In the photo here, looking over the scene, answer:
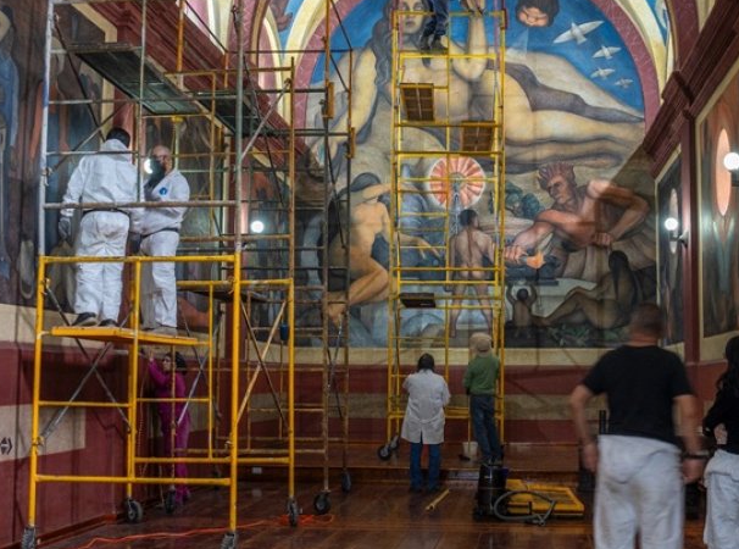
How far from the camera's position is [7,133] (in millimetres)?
8756

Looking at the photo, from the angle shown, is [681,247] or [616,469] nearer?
[616,469]

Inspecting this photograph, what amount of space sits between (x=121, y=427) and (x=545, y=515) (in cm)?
410

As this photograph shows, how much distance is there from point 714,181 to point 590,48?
726cm

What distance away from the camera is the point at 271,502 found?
39.1 ft

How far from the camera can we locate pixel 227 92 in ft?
30.3

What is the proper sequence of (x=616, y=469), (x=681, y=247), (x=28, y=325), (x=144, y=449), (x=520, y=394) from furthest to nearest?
(x=520, y=394)
(x=681, y=247)
(x=144, y=449)
(x=28, y=325)
(x=616, y=469)

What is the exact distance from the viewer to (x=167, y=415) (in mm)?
11531

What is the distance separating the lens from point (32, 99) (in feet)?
30.1

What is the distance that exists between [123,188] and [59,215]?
68cm

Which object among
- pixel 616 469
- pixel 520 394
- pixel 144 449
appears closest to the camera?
pixel 616 469

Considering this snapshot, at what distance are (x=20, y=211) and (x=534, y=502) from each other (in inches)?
225

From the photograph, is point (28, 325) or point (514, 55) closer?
point (28, 325)

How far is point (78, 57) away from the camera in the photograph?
9.79 m

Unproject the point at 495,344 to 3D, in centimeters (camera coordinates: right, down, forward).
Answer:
(210, 116, 1842)

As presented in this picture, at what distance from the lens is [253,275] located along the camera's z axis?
59.4 ft

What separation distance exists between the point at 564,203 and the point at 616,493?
49.4 feet

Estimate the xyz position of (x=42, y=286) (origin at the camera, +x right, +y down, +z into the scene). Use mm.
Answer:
(-2403, 81, 8370)

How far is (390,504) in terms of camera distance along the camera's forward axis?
11.7 meters

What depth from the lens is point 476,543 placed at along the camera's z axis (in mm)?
9014

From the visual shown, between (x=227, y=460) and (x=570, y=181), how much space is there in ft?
42.5

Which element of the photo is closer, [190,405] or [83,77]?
[83,77]

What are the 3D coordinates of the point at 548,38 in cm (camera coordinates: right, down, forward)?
(333, -440, 2042)
